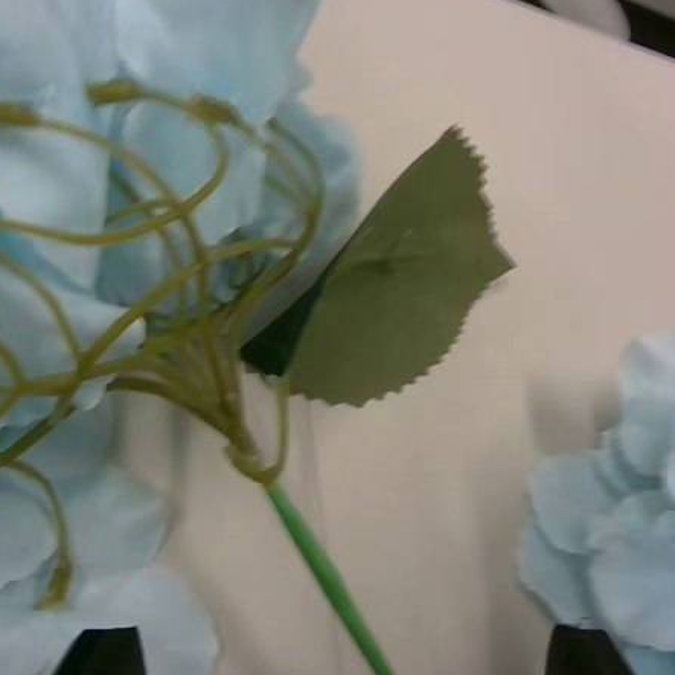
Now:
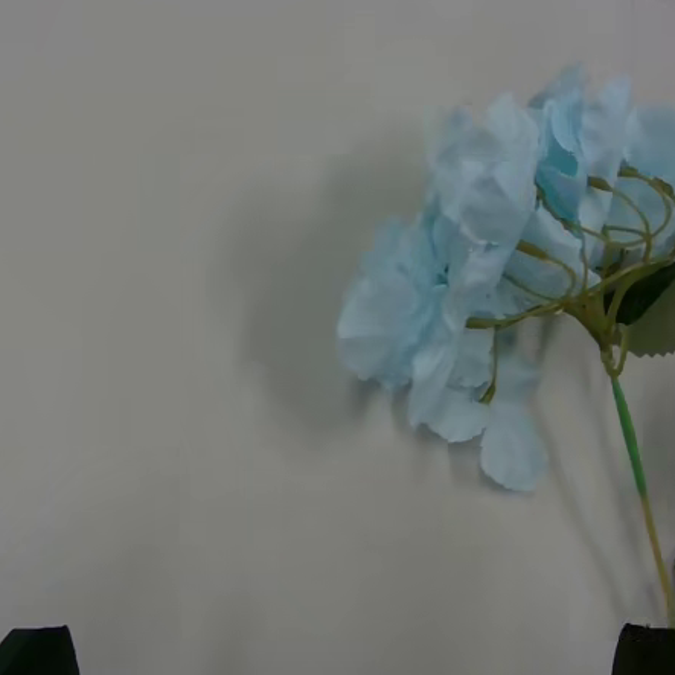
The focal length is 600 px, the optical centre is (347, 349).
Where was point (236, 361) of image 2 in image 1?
out of view
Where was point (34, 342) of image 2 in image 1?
out of view
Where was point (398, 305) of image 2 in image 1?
out of view
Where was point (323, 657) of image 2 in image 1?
out of view
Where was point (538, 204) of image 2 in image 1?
out of view
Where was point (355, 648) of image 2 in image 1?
out of view
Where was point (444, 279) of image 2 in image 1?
out of view
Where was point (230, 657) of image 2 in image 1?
out of view
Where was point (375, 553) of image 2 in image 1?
out of view
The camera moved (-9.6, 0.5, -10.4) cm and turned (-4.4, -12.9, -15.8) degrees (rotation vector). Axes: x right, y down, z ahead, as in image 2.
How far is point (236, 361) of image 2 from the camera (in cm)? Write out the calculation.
Match in image 1: out of view, so can't triangulate
Depth by eye: about 21.9 cm
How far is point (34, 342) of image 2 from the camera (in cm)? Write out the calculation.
Match in image 1: out of view, so can't triangulate
Depth by eye: about 19.9 cm
